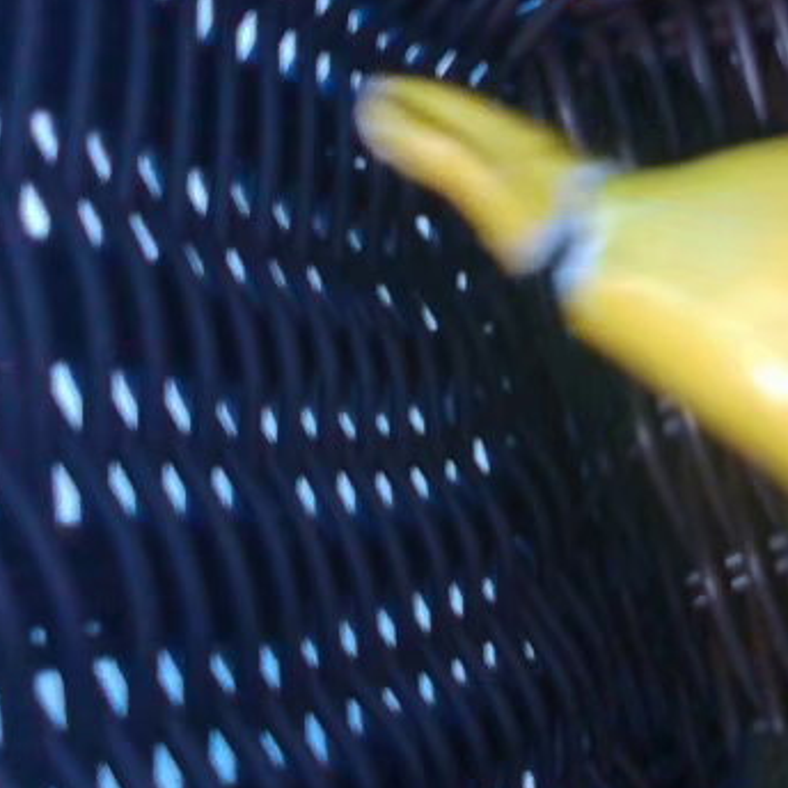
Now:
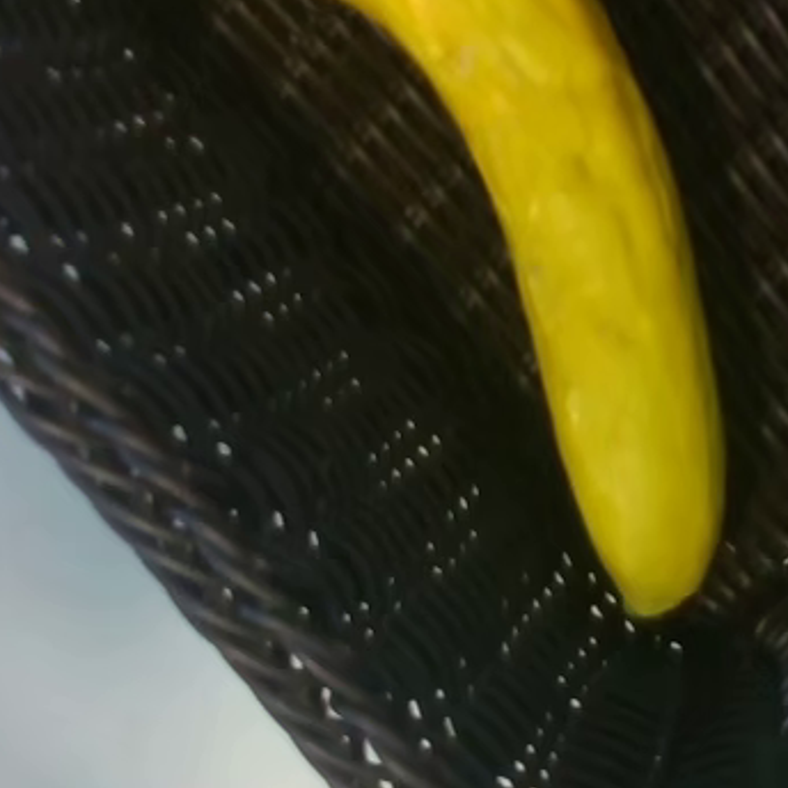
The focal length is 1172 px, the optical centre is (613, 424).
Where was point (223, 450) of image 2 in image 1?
out of view
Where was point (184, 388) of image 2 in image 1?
out of view
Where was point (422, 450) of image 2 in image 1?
out of view
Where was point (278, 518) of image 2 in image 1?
out of view
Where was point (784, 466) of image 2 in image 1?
out of view
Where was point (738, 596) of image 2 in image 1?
out of view
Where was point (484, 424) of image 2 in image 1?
out of view
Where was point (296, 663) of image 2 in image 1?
out of view
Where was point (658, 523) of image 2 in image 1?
out of view
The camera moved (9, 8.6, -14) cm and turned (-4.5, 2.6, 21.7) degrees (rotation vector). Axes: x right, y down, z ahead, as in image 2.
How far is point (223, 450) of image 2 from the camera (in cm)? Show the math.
Match in image 1: out of view, so can't triangulate
Depth by eye: about 23.1 cm
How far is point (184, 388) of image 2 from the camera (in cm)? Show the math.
Match in image 1: out of view, so can't triangulate
Depth by eye: about 23.3 cm
